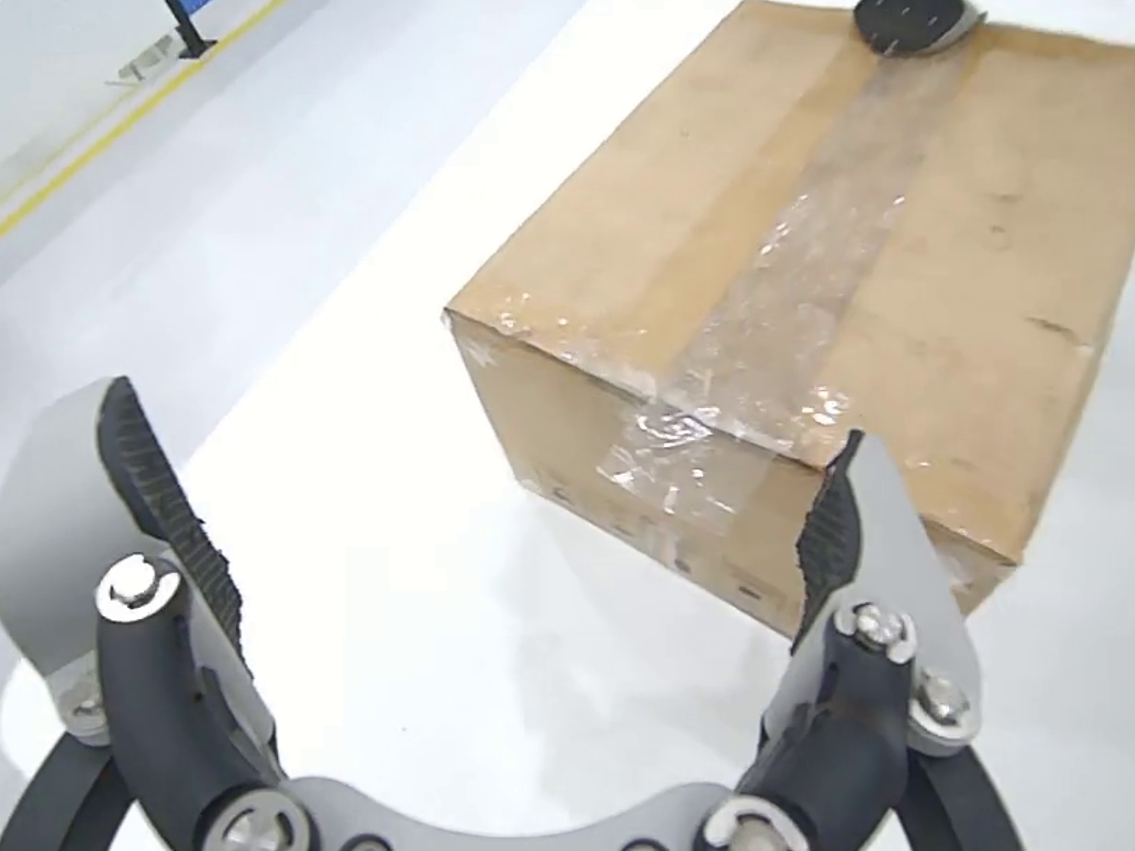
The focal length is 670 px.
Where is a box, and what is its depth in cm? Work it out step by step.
Position in the image: (819, 238)
Endpoints: (543, 207), (1090, 381)
Apparent span = sqrt((1090 - 543)**2 + (381 - 207)**2) = 574 px
Actual span ~ 23.1 cm
Distance from the camera = focal length * actual span / apparent span = 670 * 23.1 / 574 = 27.0 cm
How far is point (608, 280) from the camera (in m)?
0.295
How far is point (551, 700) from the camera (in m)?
0.352
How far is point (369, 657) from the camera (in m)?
0.391
